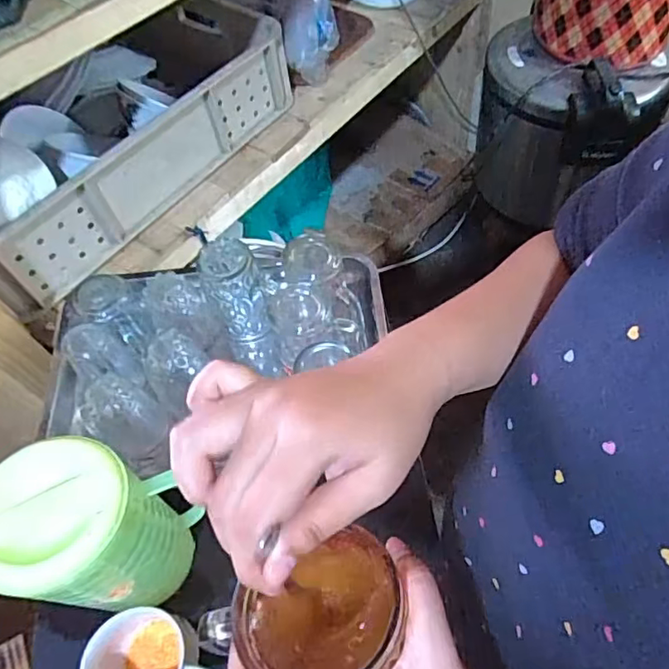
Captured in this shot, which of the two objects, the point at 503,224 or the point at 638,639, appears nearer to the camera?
the point at 638,639

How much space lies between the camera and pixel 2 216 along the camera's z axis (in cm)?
73.5

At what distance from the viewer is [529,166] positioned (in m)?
1.192

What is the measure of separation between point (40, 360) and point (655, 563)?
29.46 inches

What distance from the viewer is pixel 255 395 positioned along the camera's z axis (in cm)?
25.8

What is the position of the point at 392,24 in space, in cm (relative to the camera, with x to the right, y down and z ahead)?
(12.7, -64.7, 114.4)

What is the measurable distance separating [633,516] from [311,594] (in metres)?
0.168

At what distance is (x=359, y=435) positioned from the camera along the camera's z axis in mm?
244

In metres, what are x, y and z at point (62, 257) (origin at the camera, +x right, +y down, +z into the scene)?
(-0.350, -0.104, 0.795)

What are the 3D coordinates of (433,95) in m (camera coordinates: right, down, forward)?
(0.296, -0.699, 1.591)

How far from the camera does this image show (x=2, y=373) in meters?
0.745

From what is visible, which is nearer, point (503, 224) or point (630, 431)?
point (630, 431)

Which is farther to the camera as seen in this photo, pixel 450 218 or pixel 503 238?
pixel 450 218

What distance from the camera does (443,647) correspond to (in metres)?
0.265

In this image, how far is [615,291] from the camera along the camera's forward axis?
0.242 metres

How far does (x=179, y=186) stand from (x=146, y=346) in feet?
1.189

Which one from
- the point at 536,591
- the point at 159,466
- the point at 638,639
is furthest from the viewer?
the point at 159,466

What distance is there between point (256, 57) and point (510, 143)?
1.833ft

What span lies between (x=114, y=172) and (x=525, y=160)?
0.826m

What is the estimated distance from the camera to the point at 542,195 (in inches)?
49.44

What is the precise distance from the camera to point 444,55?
138.5 cm

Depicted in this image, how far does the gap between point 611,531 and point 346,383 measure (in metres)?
0.133

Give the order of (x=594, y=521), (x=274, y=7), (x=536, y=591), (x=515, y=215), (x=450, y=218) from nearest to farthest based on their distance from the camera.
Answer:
(x=594, y=521) → (x=536, y=591) → (x=274, y=7) → (x=515, y=215) → (x=450, y=218)
